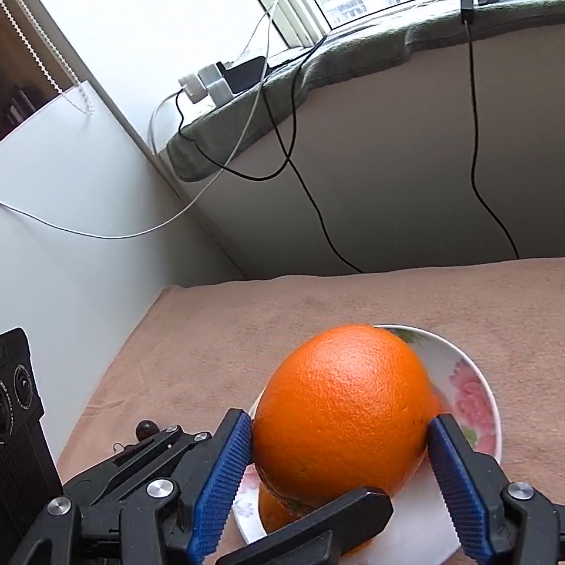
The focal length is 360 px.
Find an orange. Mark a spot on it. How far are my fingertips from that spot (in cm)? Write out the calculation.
Where the fingertips would meet: at (339, 426), depth ~ 12.9 cm
Orange: at (345, 412), depth ~ 10.3 cm
Forward = object depth - fingertip depth = 10.3 - 12.9 = -2.6 cm
Right of the fingertips ~ 0.1 cm
Down from the fingertips ~ -1.2 cm
Straight-line distance = sqrt(forward**2 + right**2 + down**2) = sqrt((-2.6)**2 + 0.1**2 + (-1.2)**2) = 2.9 cm
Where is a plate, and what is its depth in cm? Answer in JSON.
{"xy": [420, 537], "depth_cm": 16.2}
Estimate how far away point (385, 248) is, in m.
0.483
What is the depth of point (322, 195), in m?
0.449
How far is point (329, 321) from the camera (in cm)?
32.6
